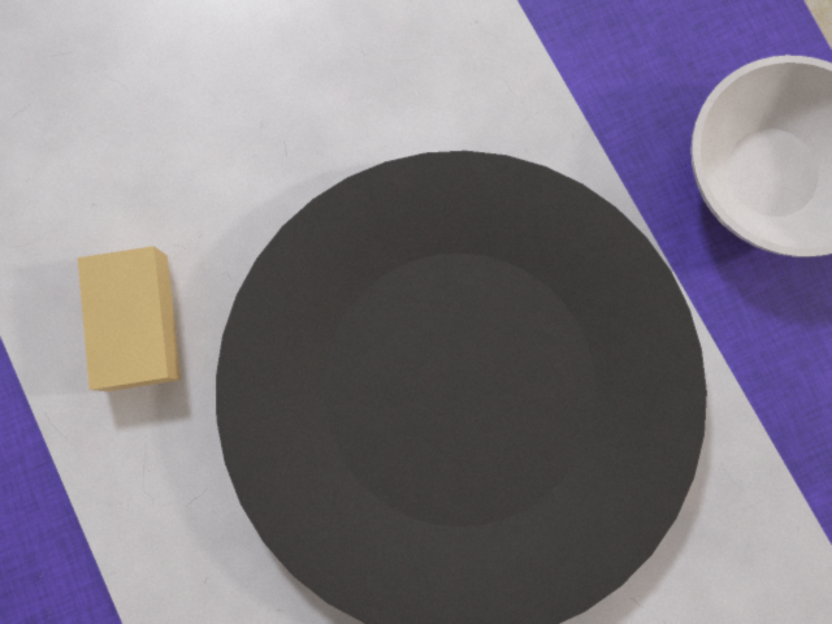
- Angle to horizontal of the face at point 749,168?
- 0°
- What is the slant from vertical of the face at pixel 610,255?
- 77°
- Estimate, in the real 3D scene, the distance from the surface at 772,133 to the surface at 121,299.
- 0.34 m
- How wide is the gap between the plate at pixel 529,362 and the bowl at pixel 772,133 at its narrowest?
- 0.03 m
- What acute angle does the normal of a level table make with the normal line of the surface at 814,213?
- 34°
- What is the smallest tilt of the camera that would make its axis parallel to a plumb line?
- 9°
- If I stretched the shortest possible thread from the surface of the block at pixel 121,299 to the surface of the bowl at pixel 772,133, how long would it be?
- 0.26 m
